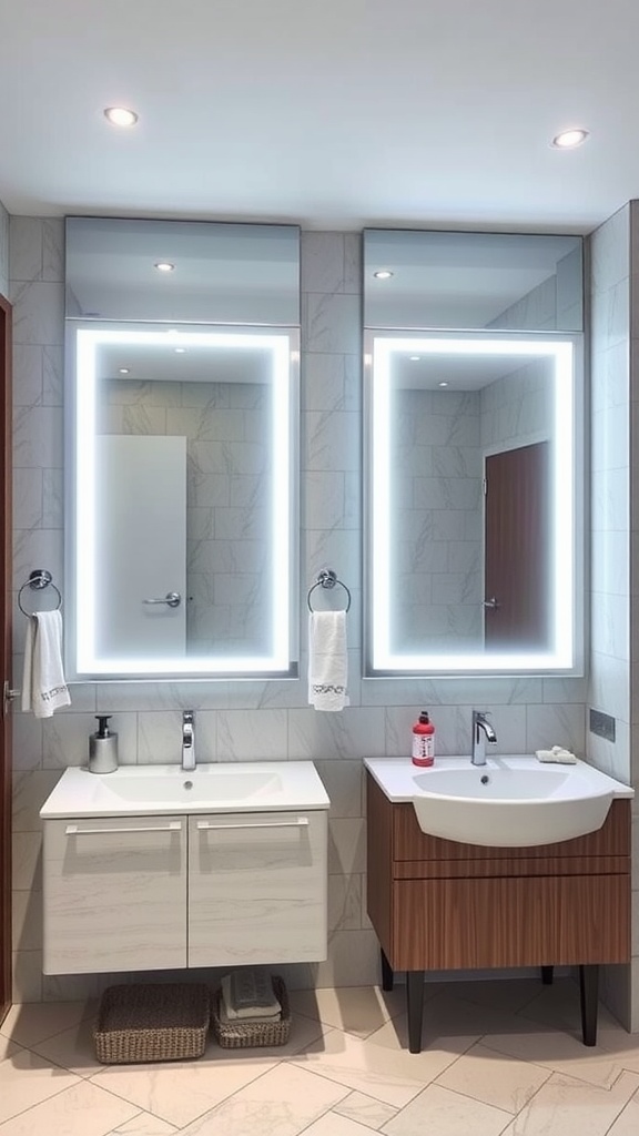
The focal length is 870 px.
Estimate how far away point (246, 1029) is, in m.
2.562
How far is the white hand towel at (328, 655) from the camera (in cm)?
279.3
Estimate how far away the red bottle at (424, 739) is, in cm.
285.4
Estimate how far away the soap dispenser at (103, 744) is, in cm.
277.0
